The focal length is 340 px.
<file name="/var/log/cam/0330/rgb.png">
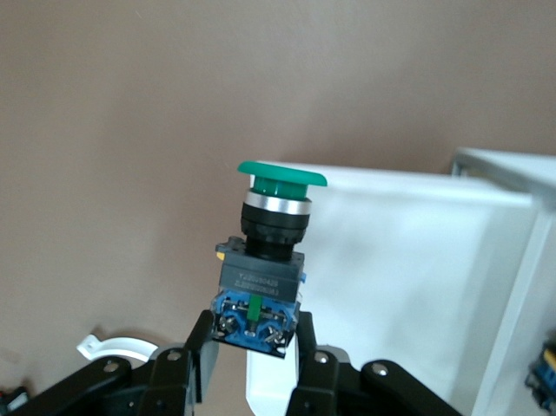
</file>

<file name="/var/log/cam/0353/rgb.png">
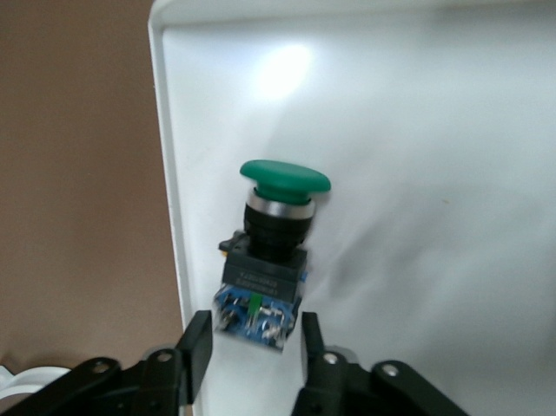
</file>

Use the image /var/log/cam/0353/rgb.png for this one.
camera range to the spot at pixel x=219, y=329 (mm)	155
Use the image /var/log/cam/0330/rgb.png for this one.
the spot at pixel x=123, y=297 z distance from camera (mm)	436
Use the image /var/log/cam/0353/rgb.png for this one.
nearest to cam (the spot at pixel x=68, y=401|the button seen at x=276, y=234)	spot at pixel x=68, y=401
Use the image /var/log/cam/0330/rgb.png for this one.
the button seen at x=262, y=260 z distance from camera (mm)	136
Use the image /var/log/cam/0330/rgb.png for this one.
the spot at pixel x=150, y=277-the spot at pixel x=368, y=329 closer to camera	spot at pixel x=368, y=329
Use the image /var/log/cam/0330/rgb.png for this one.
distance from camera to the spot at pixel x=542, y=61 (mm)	296
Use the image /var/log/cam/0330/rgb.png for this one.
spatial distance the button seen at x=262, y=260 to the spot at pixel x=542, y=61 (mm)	325
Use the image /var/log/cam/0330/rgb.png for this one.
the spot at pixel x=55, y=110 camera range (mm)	364
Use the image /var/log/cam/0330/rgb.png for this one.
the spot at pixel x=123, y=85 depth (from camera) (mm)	347
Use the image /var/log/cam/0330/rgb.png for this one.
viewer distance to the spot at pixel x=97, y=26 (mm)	331
